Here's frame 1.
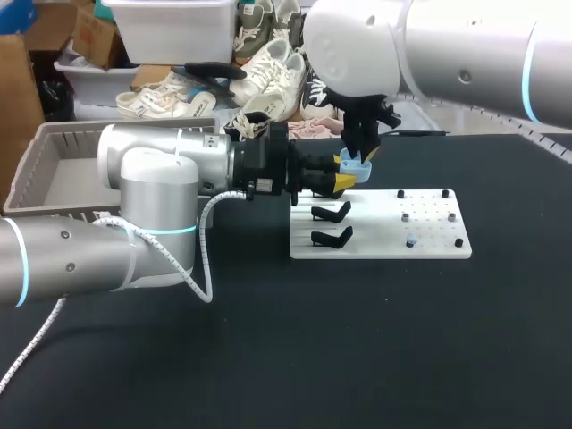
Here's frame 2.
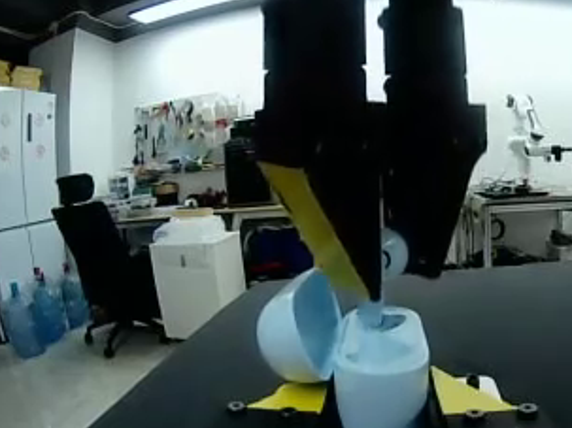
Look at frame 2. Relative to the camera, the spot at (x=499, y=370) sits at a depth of 30 cm.
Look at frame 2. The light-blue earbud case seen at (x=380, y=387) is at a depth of 9 cm.
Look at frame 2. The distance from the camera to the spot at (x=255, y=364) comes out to 39 cm.
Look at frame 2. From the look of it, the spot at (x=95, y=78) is 348 cm from the camera.
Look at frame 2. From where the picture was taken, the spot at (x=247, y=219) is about 305 cm away.
